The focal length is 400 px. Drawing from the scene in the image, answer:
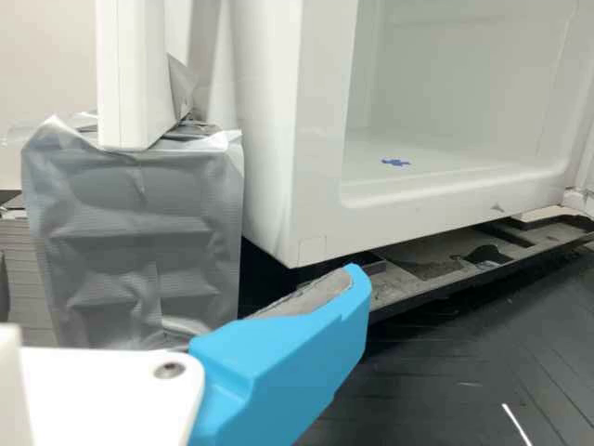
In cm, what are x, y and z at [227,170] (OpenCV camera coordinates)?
(-3.5, -2.5, 19.2)

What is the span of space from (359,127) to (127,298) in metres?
0.417

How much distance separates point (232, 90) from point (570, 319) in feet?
0.847

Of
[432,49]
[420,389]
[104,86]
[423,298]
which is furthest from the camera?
[432,49]

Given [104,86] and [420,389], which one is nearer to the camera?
[104,86]

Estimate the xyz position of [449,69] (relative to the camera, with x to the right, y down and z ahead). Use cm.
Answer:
(16.1, -16.7, 44.3)

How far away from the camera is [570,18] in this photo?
346 mm

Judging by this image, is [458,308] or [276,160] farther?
[458,308]

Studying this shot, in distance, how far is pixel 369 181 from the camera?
0.927 ft

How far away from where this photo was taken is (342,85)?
8.04 inches

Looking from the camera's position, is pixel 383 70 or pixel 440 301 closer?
pixel 440 301

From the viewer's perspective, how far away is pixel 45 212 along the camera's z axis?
0.593 feet

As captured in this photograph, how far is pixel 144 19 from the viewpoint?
0.172m

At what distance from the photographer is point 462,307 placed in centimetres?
27.0

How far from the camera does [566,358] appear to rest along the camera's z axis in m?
0.227

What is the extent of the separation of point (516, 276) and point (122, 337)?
0.278 meters

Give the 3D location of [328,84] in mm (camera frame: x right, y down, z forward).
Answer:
(13, -68, 200)

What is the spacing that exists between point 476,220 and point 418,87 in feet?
0.748

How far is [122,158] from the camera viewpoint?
18.0 cm

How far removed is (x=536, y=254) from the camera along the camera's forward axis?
0.989 feet

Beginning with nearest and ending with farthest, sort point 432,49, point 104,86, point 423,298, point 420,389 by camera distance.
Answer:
point 104,86 → point 420,389 → point 423,298 → point 432,49

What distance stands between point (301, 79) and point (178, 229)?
0.306 feet

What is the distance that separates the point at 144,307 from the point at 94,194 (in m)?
0.063
